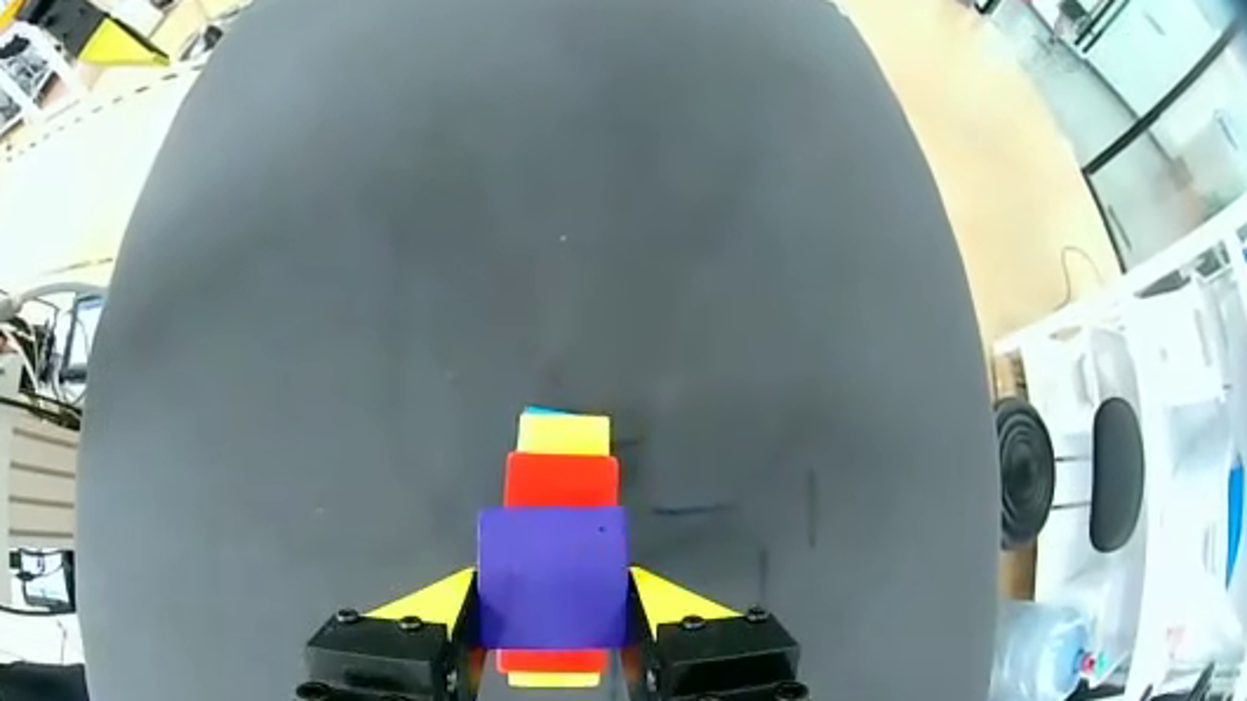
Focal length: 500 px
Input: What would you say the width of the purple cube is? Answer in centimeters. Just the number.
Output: 3.0
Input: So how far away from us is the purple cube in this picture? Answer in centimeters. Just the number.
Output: 9.6
